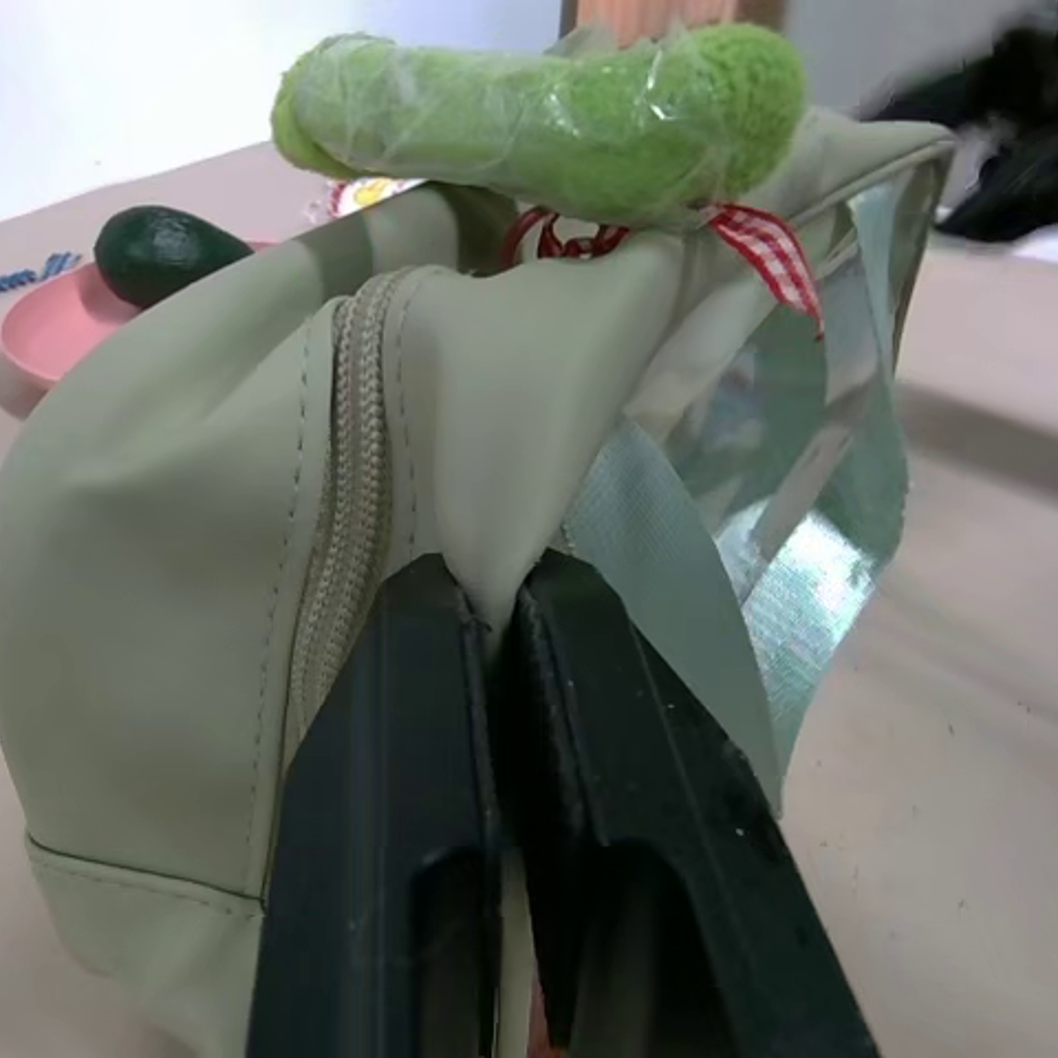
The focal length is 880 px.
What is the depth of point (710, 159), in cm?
10.9
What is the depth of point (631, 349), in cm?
10.5
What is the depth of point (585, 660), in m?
0.07
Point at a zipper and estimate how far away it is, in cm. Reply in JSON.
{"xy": [353, 519], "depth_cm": 10.7}
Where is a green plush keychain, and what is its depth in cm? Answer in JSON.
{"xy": [657, 131], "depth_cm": 10.8}
